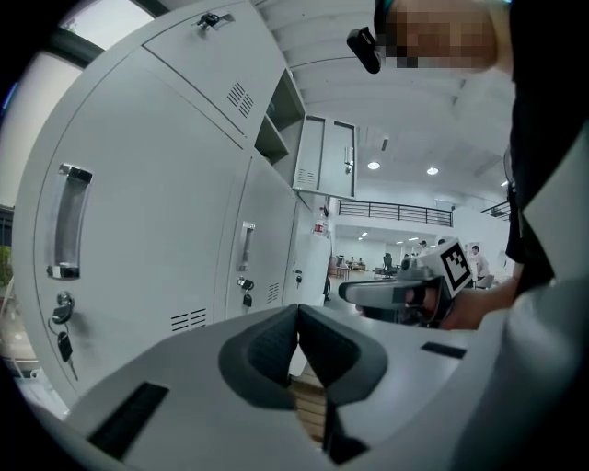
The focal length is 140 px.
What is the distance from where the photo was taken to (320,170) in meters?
0.537

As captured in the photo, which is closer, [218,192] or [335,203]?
[218,192]

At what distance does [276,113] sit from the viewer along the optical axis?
21.92 inches

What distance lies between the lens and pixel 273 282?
44.3 centimetres

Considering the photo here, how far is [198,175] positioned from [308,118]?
656mm

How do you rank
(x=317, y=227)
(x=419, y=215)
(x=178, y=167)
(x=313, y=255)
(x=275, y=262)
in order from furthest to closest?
(x=419, y=215), (x=317, y=227), (x=313, y=255), (x=275, y=262), (x=178, y=167)

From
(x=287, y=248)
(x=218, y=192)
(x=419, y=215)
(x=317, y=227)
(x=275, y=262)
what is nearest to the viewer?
(x=218, y=192)

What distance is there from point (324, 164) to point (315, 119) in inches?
10.86

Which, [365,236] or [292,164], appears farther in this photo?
[365,236]

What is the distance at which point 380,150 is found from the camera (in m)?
3.857

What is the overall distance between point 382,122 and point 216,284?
201.3cm

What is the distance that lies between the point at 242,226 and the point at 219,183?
101 millimetres

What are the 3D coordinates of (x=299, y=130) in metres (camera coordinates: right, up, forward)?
(0.021, 0.501, 0.566)

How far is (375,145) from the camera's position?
377.8cm

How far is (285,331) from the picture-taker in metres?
0.086

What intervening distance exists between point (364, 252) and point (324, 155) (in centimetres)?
514.7

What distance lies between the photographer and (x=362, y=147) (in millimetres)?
4156

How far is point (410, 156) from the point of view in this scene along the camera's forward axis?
352.2 cm

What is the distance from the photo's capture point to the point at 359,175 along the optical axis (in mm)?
5372

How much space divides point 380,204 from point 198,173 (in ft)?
20.981

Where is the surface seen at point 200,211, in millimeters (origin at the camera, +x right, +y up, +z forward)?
(-149, 38, 192)

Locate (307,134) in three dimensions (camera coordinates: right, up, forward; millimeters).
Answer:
(58, 465, 556)
